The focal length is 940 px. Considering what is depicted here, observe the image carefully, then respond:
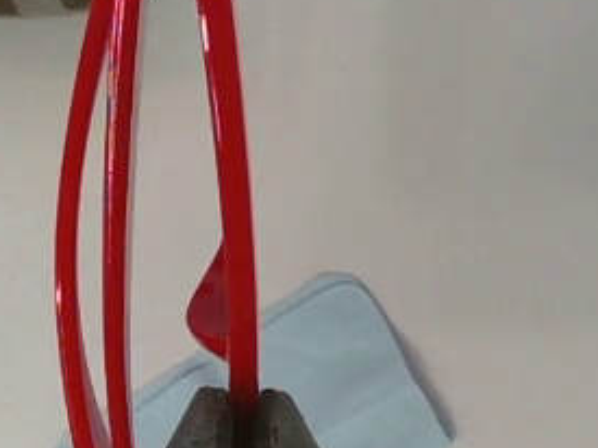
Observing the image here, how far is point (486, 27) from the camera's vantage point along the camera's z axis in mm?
301

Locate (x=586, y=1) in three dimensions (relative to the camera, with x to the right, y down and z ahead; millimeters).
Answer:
(86, -67, 292)

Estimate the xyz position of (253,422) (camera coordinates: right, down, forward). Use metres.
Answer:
(-0.006, 0.026, 0.122)

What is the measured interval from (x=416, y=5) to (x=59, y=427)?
19.3 centimetres

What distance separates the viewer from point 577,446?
277 millimetres

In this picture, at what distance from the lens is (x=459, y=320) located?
0.292 m

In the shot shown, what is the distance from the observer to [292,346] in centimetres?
30.8

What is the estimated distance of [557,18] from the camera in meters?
0.294

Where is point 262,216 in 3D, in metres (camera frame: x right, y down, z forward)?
(-0.013, -0.002, 0.318)

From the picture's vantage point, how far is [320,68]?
1.041 ft

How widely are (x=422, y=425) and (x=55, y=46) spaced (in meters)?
0.194

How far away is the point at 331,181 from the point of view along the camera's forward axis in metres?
0.311

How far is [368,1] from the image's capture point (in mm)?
315

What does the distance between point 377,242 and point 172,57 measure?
0.330 ft

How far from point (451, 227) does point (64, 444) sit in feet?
0.523

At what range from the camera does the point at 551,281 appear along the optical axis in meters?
0.285

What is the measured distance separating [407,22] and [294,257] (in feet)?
0.276
